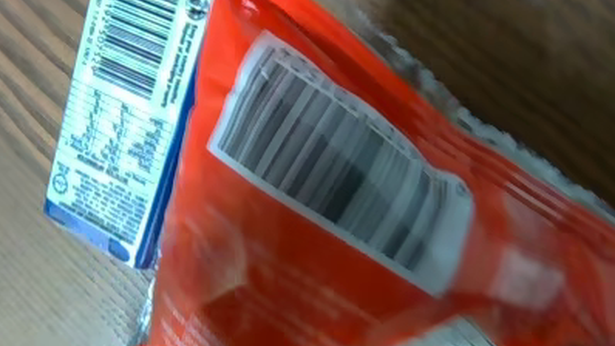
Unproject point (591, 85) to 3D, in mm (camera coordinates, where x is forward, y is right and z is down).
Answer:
(114, 62, -19)

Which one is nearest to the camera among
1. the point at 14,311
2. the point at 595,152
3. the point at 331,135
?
the point at 331,135

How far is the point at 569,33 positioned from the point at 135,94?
0.334 ft

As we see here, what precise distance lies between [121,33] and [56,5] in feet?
0.164

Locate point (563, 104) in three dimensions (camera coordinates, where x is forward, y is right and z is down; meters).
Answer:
(0.116, 0.057, -0.015)

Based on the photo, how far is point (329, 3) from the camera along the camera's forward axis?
13.0 cm

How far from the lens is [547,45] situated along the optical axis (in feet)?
0.380

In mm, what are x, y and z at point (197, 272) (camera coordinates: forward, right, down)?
(87, -20, 18)

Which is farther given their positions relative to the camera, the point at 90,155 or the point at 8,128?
the point at 8,128

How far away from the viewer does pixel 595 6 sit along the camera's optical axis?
11.3 centimetres

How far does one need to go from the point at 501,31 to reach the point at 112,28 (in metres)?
0.093

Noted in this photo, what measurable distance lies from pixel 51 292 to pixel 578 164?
0.170 metres

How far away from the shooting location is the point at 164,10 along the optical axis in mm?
121

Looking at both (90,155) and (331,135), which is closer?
(331,135)

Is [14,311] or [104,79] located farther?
[14,311]

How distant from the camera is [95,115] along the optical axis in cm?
13.1

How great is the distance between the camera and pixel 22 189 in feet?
0.566

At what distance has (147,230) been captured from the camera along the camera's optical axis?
0.427 feet

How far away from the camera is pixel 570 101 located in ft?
0.378

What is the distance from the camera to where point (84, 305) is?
0.170 metres

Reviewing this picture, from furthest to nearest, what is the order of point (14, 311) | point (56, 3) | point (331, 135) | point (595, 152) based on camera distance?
point (14, 311)
point (56, 3)
point (595, 152)
point (331, 135)

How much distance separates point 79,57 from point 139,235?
0.160 ft

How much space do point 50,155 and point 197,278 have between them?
0.350 ft
